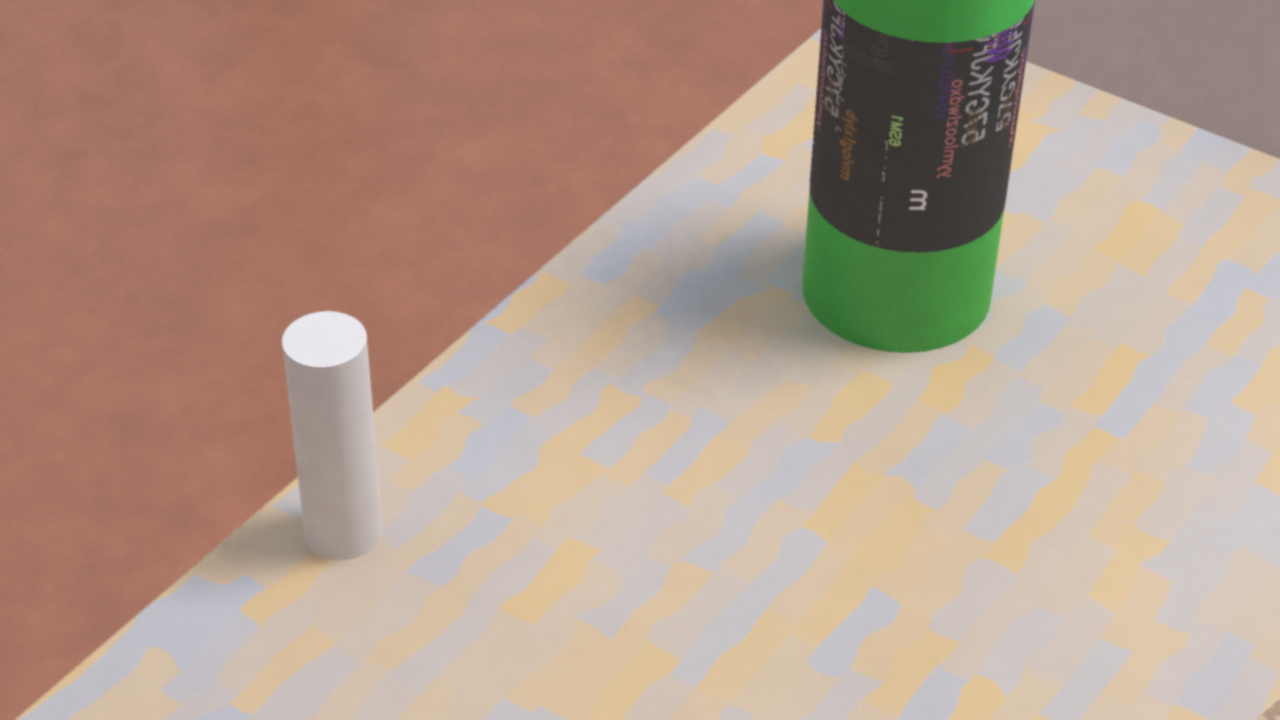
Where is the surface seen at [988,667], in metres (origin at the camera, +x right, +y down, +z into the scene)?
(0.094, 0.083, 0.647)

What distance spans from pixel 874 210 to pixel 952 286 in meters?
0.039

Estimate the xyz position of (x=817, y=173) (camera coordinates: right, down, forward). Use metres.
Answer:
(0.053, -0.056, 0.722)

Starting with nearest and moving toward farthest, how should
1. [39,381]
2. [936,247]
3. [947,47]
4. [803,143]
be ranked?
[947,47] → [936,247] → [803,143] → [39,381]

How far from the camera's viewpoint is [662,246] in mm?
779

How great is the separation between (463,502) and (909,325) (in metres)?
0.149

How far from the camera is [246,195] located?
220.6 cm

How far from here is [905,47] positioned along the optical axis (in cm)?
66.7

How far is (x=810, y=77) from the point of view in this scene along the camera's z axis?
850mm

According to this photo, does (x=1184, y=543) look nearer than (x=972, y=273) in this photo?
Yes

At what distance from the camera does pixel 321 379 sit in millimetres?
628

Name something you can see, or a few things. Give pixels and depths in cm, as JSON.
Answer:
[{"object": "cylinder", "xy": [333, 434], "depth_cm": 64.1}]

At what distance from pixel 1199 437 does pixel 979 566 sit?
3.50 inches

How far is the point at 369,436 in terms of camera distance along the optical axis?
65.1cm

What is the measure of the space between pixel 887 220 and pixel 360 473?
0.174 m

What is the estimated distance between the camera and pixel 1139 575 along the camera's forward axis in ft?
2.208

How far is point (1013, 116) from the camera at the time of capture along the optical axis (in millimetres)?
700

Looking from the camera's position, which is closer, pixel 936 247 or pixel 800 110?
pixel 936 247
